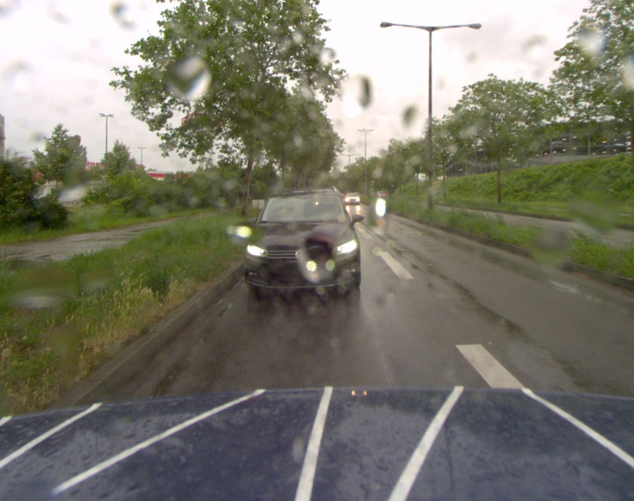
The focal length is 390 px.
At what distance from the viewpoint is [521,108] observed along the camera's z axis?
101 ft

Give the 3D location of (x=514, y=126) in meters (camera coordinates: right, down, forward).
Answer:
(15.38, -9.59, 28.41)

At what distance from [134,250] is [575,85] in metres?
22.2

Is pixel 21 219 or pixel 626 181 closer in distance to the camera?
pixel 21 219

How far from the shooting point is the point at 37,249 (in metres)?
11.9

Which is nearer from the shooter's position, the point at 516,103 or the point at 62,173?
the point at 62,173

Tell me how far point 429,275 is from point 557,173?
176 feet

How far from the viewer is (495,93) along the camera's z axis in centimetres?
3023

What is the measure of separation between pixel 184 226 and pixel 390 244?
6.41m

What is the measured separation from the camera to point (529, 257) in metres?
8.31

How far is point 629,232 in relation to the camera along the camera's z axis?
15042 millimetres

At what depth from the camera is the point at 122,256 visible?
32.0 ft

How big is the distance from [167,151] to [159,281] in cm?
1350

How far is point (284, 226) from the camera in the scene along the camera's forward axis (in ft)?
25.7

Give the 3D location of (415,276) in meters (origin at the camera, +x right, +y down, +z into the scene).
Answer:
(1.89, 0.47, 7.43)

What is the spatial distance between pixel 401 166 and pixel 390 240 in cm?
6309

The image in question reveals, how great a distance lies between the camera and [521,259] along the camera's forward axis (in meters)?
8.63

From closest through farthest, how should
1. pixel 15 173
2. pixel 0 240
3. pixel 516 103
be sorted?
1. pixel 0 240
2. pixel 15 173
3. pixel 516 103

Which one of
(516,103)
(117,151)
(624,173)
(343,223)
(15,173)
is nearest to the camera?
(343,223)

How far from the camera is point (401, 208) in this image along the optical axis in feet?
81.7

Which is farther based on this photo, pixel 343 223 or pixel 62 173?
pixel 62 173

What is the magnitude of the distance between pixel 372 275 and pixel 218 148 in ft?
47.0

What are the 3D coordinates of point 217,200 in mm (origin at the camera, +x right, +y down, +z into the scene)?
(-9291, -4769, 36348)
